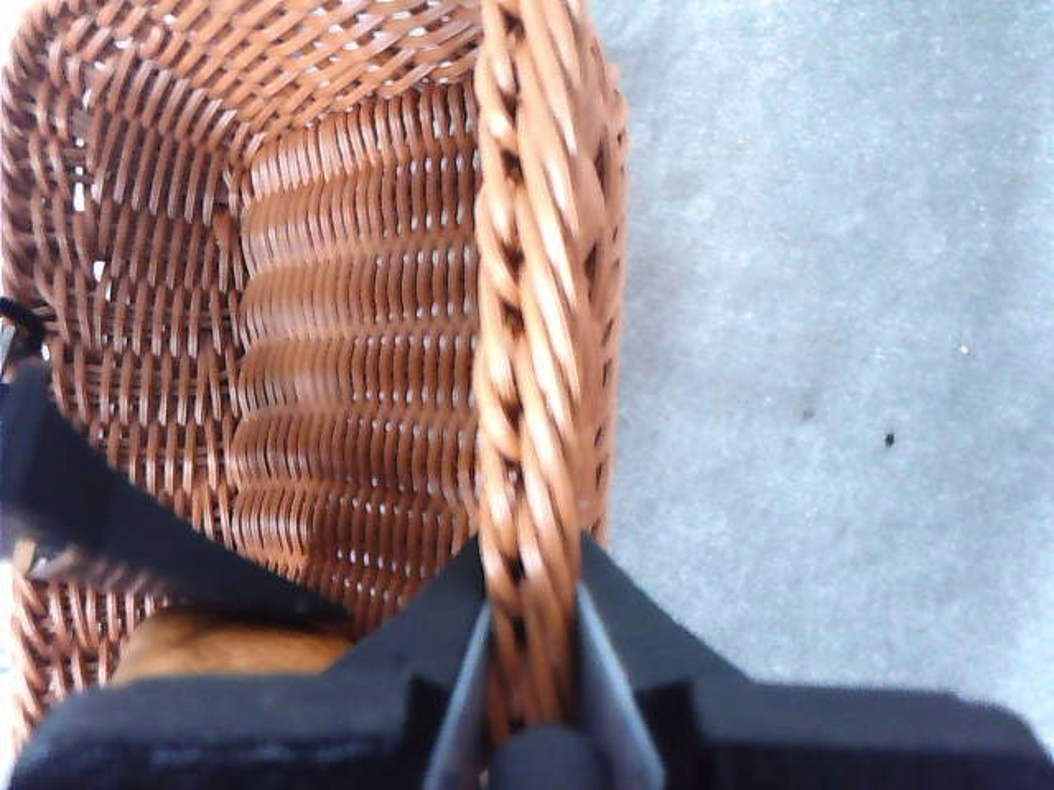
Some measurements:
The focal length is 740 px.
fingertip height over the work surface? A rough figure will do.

12 cm.

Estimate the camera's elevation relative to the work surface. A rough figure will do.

24 cm.

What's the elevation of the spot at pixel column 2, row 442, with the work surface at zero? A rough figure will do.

17 cm.

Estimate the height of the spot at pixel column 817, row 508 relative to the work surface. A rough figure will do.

0 cm.

